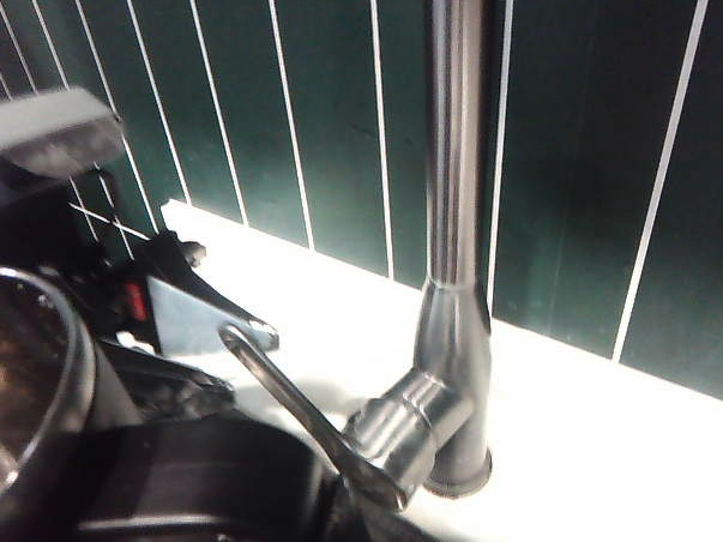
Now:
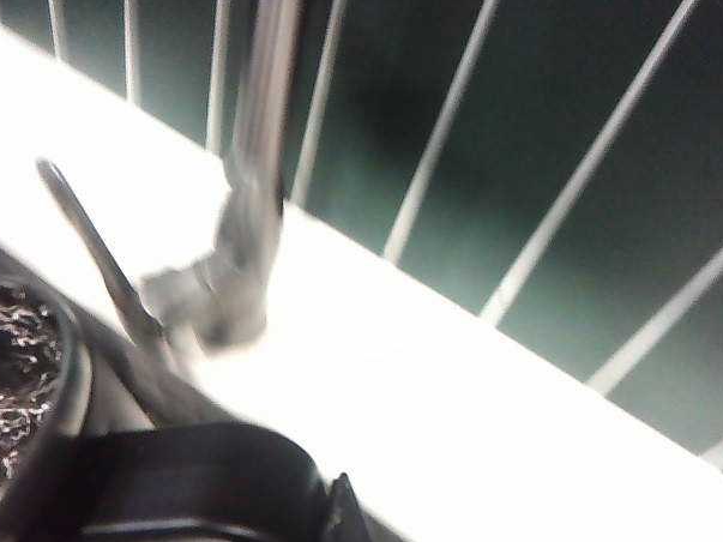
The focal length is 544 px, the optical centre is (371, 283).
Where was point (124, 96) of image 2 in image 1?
[306, 245]
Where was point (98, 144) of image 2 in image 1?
[290, 293]
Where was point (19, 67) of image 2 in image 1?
[215, 241]
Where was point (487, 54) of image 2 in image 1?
[698, 95]
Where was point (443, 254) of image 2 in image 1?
[689, 334]
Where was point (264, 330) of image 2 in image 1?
[487, 456]
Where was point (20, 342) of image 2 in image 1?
hidden
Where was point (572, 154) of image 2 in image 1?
out of view
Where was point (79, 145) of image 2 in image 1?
[273, 297]
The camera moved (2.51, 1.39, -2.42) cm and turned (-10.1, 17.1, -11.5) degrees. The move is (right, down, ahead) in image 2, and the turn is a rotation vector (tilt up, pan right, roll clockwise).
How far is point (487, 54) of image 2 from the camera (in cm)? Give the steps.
In image 1: (698, 95)
Lens distortion: small
Without the rotation = (698, 95) rotated by (10.1, -17.1, 11.5) degrees = (556, 64)
Parallax in x = 556 - 487 = 69 px
Pixels from centre = 556 - 371 = 185 px
Depth = (focal length * move right - pixels from centre * move ahead) / parallax = (544 * 2.51 - 185 * (-2.42)) / 69 = (1365.44 - (-447.7)) / 69 = 1813.14 / 69 = 26.3 cm
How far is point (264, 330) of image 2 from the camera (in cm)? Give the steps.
In image 1: (487, 456)
Lens distortion: small
Without the rotation = (487, 456) rotated by (10.1, -17.1, 11.5) degrees = (297, 356)
Parallax in x = 297 - 264 = 33 px
Pixels from centre = 297 - 371 = -74 px
Depth = (focal length * move right - pixels from centre * move ahead) / parallax = (544 * 2.51 - (-74) * (-2.42)) / 33 = (1365.44 - 179.08) / 33 = 1186.36 / 33 = 36.0 cm
